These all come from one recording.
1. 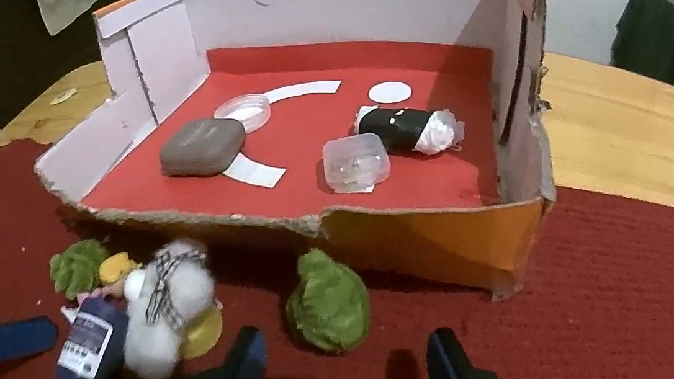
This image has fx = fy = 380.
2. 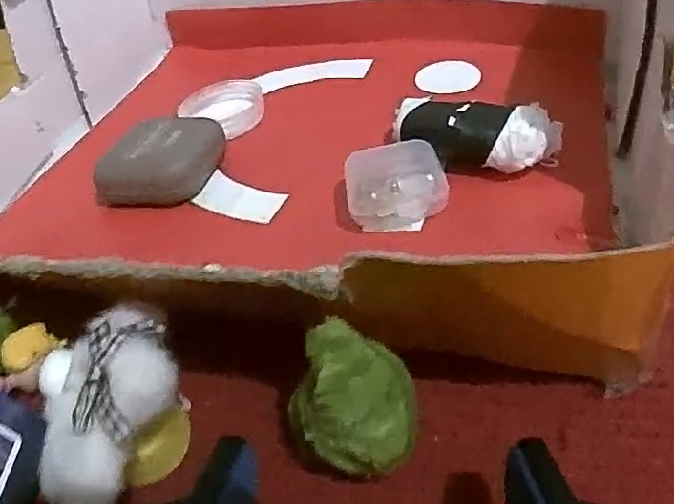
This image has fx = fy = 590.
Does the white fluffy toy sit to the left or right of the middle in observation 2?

Left

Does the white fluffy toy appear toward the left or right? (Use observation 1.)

Left

